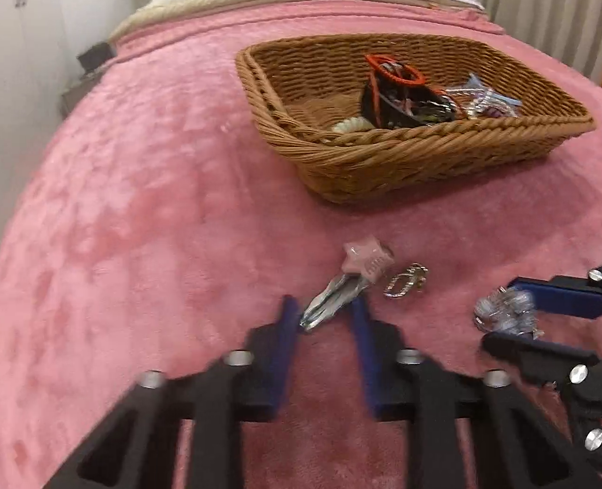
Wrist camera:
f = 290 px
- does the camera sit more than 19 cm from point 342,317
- No
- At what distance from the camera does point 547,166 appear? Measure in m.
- 0.183 m, roughly.
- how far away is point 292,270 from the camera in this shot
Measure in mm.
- 140 mm or so.
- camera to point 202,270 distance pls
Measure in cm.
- 14.2 cm or so.
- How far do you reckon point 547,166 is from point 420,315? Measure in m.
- It comes to 0.206 m.
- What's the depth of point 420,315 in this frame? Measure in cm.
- Around 12.0 cm.
